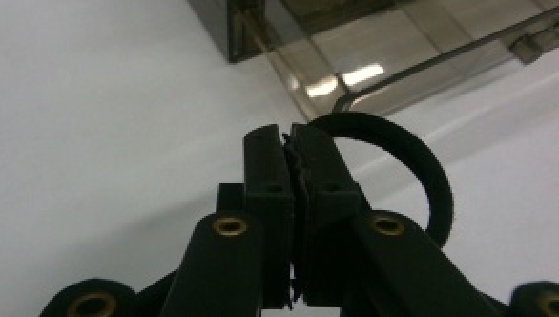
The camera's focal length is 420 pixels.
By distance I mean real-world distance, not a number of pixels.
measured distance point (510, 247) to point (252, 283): 17.1 cm
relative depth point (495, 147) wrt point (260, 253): 15.2 cm
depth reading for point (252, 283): 6.0 cm
